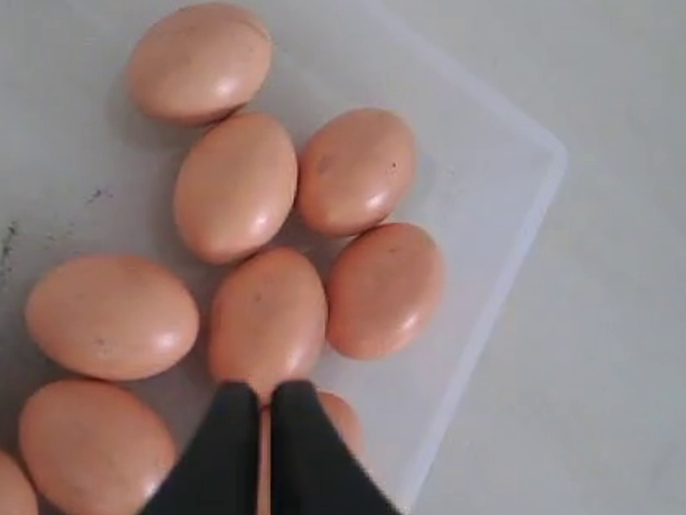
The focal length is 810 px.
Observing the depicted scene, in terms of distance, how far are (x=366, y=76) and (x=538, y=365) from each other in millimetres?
147

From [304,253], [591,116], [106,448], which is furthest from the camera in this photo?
[591,116]

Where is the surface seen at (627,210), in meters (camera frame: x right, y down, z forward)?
(0.133, -0.023, 0.396)

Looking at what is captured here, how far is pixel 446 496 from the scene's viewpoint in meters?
0.344

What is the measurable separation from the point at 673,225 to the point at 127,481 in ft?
0.933

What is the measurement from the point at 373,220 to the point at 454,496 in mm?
122

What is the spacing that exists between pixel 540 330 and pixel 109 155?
20.0 centimetres

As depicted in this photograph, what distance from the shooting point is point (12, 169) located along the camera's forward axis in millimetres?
292

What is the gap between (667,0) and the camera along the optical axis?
16.57 inches

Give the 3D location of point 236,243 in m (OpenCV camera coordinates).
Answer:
(-0.037, -0.005, 0.283)

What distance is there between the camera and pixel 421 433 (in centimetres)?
34.3

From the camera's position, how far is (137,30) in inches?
12.41

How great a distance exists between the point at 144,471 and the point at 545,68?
0.258 meters

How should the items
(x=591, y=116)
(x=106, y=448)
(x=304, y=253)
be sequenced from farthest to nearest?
(x=591, y=116) > (x=304, y=253) > (x=106, y=448)

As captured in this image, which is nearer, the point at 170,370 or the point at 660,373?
the point at 170,370

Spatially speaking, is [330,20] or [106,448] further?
[330,20]

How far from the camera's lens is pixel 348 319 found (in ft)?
0.972

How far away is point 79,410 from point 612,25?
30.8 cm

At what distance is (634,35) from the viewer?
41.0 cm

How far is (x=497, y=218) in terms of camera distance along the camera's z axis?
368 mm

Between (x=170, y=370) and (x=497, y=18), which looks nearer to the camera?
(x=170, y=370)

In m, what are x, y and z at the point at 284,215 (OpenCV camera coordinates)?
(-0.021, -0.015, 0.291)

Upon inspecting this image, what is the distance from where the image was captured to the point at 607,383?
1.246 feet
